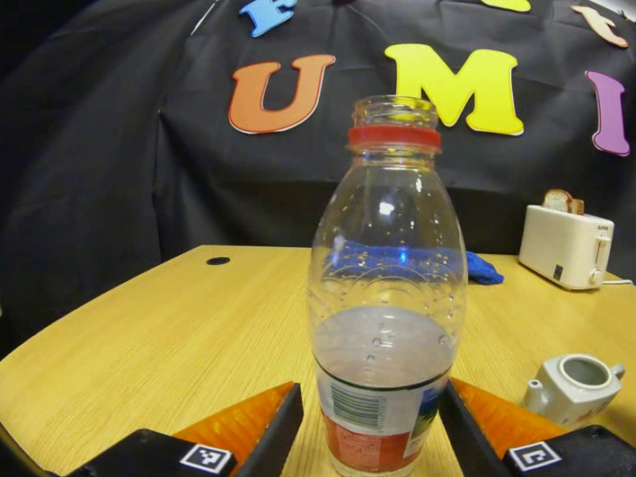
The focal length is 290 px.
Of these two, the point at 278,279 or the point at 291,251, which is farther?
the point at 291,251

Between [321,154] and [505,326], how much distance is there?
55.4cm

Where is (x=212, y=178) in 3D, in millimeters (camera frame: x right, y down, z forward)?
(-290, -188, 730)

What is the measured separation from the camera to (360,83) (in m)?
0.600

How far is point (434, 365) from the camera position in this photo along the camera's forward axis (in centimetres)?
8.6

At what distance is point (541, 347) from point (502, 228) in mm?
418

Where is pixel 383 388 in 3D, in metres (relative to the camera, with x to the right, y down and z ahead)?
(0.021, 0.060, 0.086)

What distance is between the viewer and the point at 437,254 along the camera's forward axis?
0.266 ft

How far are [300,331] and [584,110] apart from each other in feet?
2.822

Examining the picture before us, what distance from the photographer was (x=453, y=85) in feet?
1.761

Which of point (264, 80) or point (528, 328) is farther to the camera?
point (264, 80)

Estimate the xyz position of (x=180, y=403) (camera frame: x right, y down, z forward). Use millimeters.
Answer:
(-127, 149, 186)

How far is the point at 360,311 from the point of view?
86mm

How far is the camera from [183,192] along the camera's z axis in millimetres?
766

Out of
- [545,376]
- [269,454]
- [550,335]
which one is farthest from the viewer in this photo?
[550,335]

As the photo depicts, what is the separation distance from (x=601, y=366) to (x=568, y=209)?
0.440 meters

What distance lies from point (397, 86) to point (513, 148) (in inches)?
12.42

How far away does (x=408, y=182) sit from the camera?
0.272ft

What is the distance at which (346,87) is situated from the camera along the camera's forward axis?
24.04 inches

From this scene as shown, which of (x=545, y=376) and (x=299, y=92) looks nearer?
(x=545, y=376)

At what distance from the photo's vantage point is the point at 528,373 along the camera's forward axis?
0.191 metres

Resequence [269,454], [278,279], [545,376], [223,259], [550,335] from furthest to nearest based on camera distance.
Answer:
[223,259]
[278,279]
[550,335]
[545,376]
[269,454]

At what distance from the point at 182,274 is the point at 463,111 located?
709mm
